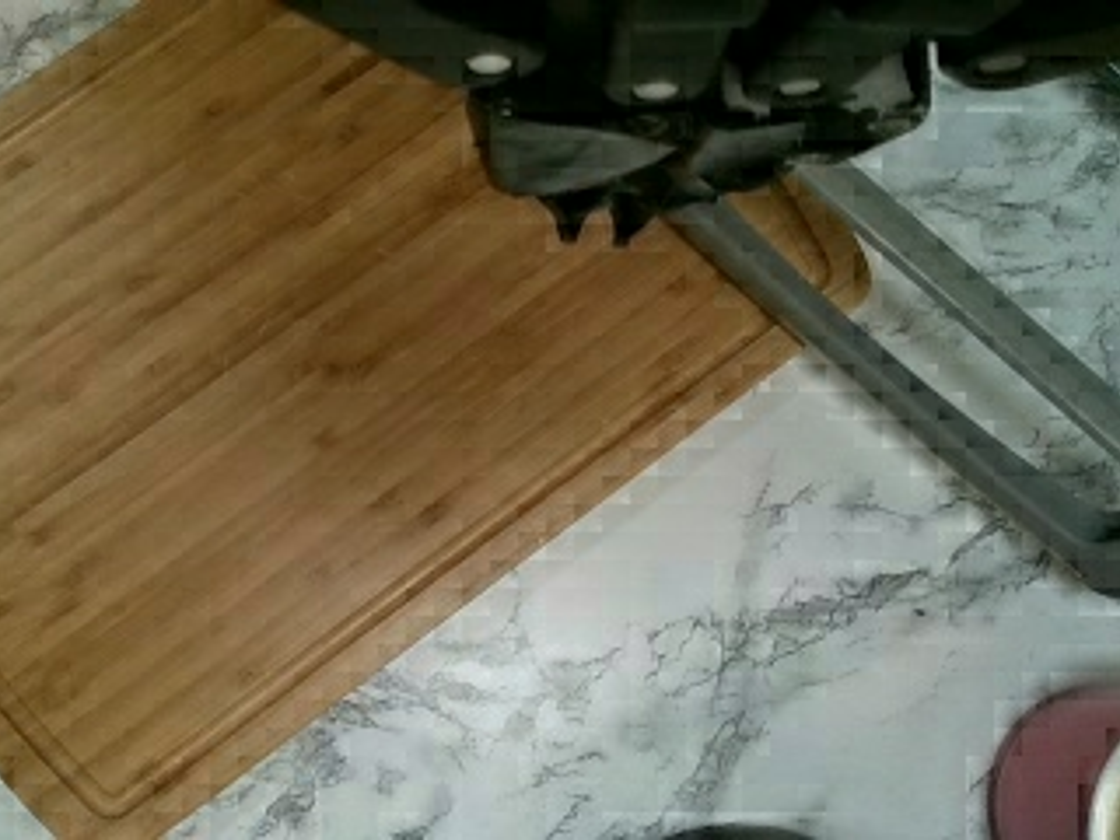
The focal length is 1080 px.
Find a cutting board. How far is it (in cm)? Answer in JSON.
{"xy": [229, 421], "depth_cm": 44.4}
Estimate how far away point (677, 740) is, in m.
0.434
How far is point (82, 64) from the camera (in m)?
0.484
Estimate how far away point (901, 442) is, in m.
0.453
